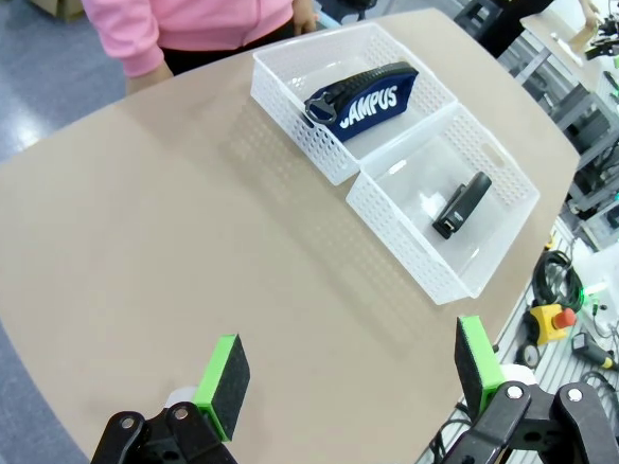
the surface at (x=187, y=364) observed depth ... 36.1 cm
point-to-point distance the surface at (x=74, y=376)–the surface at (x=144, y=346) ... 8.2 cm
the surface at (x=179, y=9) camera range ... 54.4 cm
